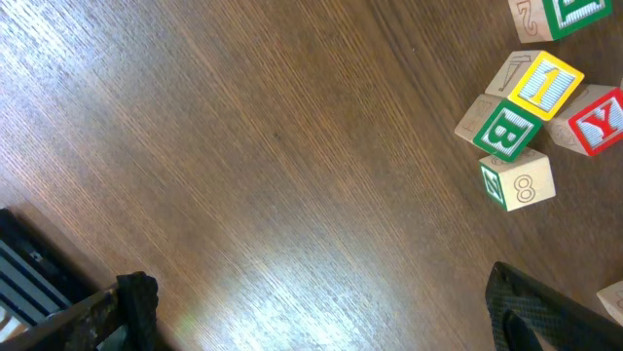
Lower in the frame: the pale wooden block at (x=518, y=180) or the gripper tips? the gripper tips
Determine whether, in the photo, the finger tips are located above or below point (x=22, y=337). above
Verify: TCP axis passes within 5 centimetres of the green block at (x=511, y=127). no
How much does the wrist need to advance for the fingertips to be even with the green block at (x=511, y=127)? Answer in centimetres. 11.0 centimetres
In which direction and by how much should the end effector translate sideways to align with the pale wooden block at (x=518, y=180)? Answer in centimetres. 13.1 centimetres to the right
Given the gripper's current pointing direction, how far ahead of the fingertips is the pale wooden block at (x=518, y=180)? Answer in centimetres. 10.6 centimetres
